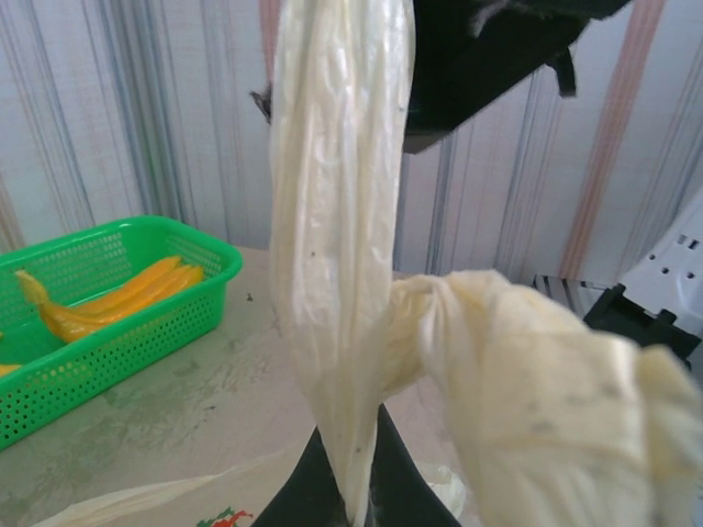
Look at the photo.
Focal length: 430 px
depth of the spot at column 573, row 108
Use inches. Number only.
24.1
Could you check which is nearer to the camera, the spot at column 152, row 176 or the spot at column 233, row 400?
spot at column 233, row 400
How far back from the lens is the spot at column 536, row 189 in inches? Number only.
26.6
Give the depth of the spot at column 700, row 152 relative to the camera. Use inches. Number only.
23.4
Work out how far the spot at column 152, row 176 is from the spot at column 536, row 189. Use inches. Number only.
27.7
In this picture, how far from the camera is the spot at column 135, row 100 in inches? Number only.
30.3
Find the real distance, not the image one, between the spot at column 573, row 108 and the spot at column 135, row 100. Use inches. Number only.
28.7
